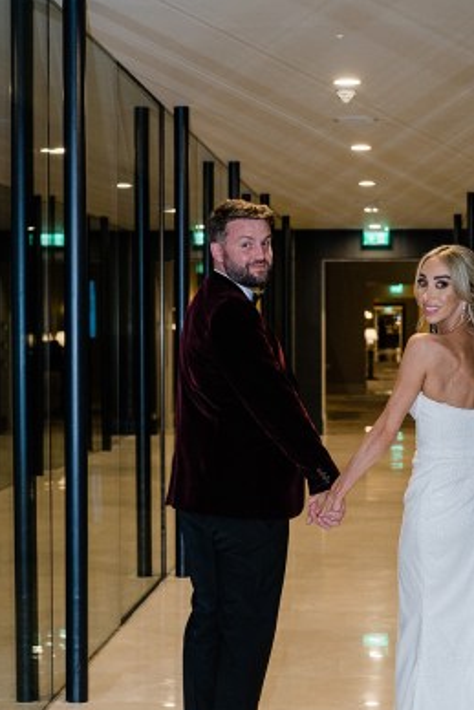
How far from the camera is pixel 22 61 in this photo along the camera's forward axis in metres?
5.89

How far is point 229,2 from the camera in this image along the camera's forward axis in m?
6.61

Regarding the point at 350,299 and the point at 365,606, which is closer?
the point at 365,606

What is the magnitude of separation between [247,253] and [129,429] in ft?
12.0

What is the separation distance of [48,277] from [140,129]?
2.58 metres

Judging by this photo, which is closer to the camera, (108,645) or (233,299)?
(233,299)

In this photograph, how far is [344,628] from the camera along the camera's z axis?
24.5ft

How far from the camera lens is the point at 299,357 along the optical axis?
22.9 m

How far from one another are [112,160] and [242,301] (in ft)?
10.8

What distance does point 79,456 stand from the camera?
6.26 m

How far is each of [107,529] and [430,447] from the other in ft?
11.4

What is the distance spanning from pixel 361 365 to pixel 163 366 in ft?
77.2

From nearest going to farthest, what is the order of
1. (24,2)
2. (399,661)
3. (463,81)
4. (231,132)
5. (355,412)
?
(399,661), (24,2), (463,81), (231,132), (355,412)

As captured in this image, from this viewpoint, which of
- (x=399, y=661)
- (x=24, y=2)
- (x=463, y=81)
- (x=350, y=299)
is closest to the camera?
(x=399, y=661)

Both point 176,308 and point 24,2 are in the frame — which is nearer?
point 24,2

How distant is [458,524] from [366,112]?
6.11 meters

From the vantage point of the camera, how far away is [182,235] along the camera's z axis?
950 cm

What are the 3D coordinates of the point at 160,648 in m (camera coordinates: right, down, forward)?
(-0.37, 1.41, 7.01)

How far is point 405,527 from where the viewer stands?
443 cm

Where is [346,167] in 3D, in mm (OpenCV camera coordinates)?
(1032, -1762, 13666)

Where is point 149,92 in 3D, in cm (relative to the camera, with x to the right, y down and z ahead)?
(-53, -159, 885)

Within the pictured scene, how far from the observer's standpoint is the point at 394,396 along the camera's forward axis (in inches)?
172

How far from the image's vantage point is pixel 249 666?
4619mm
